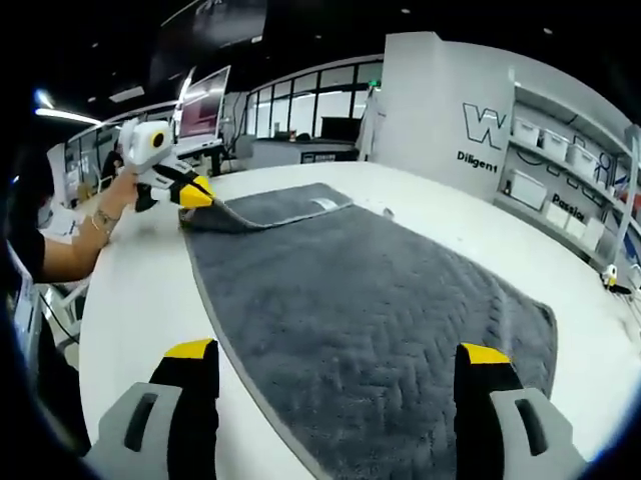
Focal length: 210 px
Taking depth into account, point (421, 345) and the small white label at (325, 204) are 318 mm apart.
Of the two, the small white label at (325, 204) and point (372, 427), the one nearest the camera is point (372, 427).
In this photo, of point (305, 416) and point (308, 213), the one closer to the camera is point (305, 416).
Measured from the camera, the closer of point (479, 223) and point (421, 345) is point (421, 345).
